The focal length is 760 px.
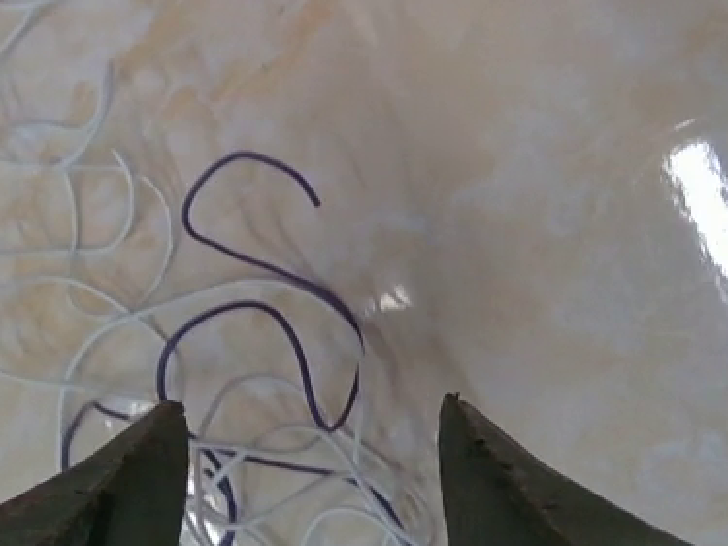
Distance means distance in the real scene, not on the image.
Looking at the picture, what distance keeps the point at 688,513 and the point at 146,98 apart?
202mm

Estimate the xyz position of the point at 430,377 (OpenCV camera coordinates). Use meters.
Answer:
(0.019, 0.031, 0.224)

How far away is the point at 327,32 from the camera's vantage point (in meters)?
0.226

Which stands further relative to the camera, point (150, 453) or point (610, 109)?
point (610, 109)

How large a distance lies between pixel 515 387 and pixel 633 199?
0.200 feet

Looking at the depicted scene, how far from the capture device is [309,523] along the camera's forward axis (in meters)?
0.234

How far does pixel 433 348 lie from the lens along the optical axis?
0.732 feet

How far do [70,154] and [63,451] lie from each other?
0.101 m

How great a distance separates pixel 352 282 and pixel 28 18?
0.458 feet

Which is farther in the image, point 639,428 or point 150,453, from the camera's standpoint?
point 639,428

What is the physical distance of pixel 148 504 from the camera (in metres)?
0.111

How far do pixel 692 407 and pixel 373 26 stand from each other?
0.455 ft

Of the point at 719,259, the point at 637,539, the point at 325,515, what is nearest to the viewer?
the point at 637,539

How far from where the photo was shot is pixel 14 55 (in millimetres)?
252

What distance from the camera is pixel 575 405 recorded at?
0.704 ft

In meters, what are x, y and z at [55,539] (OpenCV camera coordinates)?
(-0.033, 0.029, 0.079)

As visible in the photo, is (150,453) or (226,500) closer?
(150,453)

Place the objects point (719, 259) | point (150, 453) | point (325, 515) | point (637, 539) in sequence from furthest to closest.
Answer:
point (325, 515) > point (719, 259) > point (150, 453) > point (637, 539)

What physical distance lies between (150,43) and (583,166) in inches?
5.39

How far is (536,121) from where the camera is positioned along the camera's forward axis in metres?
0.214

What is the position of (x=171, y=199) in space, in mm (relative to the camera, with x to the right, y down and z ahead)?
(-61, -23, 241)

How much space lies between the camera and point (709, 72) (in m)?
0.203

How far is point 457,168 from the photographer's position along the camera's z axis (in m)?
0.220
